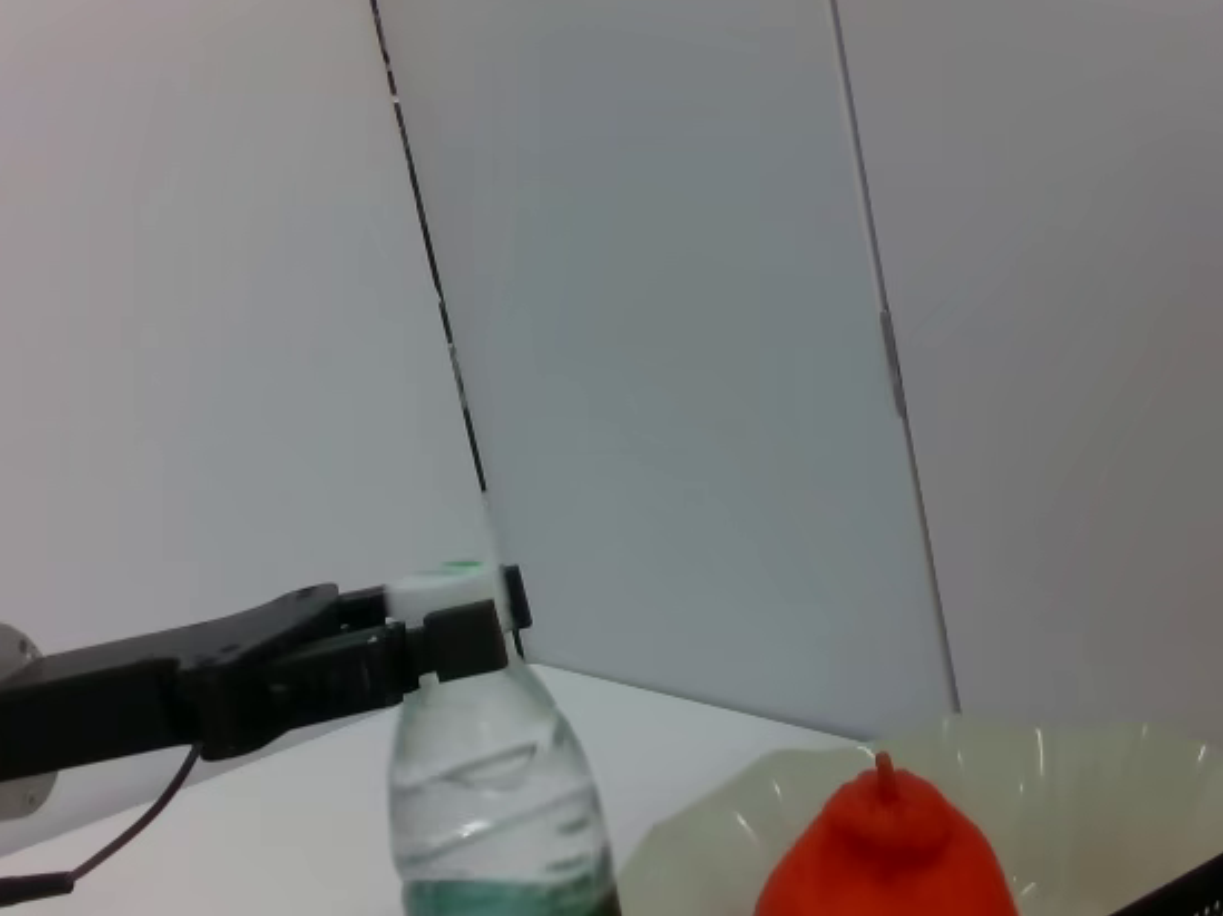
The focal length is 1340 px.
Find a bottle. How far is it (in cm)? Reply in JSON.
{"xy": [500, 854], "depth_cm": 35.8}
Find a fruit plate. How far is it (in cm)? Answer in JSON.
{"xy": [1094, 816], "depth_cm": 47.7}
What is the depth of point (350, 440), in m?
0.884
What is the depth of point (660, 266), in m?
0.719
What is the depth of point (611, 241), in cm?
74.9
